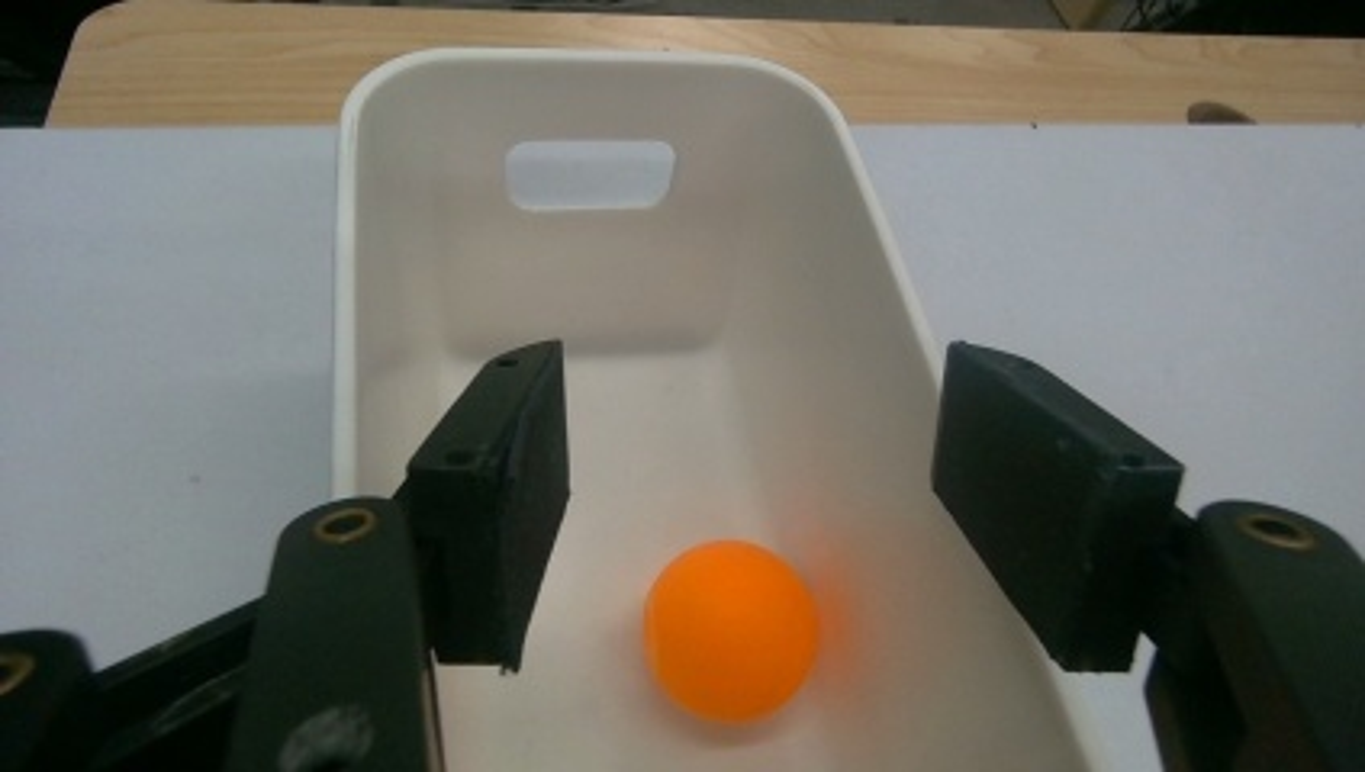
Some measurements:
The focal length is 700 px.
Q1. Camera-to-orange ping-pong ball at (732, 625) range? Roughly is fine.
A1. 6 in.

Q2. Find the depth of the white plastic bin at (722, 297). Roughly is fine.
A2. 8 in.

